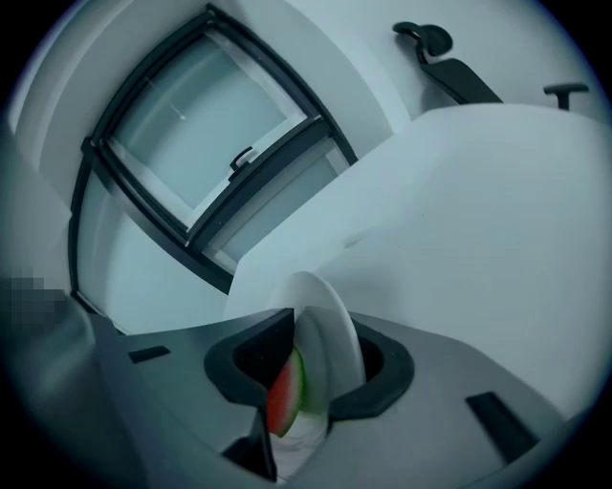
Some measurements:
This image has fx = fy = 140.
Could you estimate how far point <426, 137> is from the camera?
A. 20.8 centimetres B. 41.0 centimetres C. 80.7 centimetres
A
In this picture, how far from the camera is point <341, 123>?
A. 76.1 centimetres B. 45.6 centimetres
B
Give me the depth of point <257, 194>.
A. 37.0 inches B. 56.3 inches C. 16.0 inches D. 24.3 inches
D
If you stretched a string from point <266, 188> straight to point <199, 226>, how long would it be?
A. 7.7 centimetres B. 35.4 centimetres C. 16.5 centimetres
B
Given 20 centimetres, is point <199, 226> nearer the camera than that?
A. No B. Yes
A
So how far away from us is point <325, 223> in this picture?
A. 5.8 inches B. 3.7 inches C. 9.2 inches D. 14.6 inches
C
